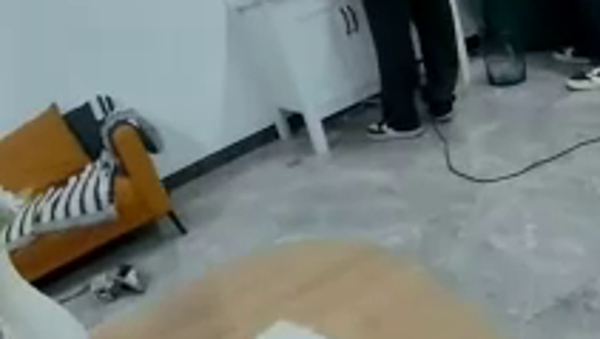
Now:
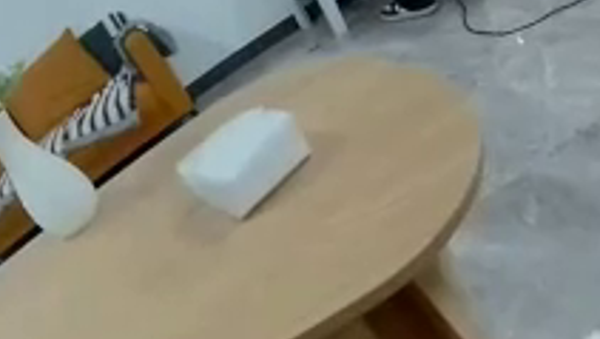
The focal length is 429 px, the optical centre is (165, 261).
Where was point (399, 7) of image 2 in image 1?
[386, 126]
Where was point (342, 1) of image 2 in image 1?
[327, 121]
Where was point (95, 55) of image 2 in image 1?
[77, 135]
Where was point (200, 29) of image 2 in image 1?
[186, 128]
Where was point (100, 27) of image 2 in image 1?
[87, 107]
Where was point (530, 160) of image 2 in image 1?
[509, 326]
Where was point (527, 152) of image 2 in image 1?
[506, 316]
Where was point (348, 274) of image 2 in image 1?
out of view
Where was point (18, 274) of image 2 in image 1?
out of view
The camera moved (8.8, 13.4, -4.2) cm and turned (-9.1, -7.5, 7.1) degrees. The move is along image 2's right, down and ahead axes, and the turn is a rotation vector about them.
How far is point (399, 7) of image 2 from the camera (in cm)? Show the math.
In image 1: (386, 126)
Lens distortion: too large to triangulate
Depth by eye ≈ 155.0 cm
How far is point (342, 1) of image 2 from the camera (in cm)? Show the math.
In image 1: (327, 121)
Lens distortion: too large to triangulate
Depth by eye ≈ 197.6 cm
